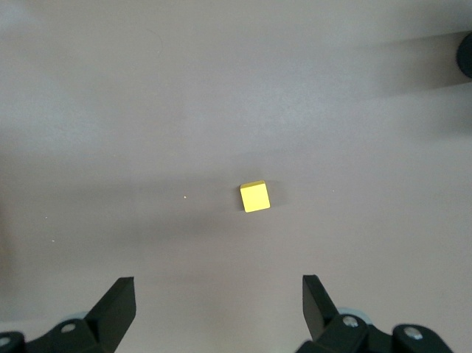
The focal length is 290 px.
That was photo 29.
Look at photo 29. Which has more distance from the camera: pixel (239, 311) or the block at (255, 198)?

pixel (239, 311)

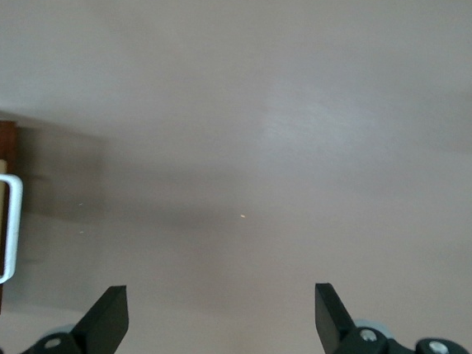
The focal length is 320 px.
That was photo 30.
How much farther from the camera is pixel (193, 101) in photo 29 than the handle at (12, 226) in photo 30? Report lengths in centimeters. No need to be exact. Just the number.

10

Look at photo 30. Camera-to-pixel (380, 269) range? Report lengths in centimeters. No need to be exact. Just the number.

60

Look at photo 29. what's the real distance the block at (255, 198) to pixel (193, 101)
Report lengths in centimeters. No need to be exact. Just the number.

23

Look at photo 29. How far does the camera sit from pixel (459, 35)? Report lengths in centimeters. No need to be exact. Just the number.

54

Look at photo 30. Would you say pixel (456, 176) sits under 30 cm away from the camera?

No.

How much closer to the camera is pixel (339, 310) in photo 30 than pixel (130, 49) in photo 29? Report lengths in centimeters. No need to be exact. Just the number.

44

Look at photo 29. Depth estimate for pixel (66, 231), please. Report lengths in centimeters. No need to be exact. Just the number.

63

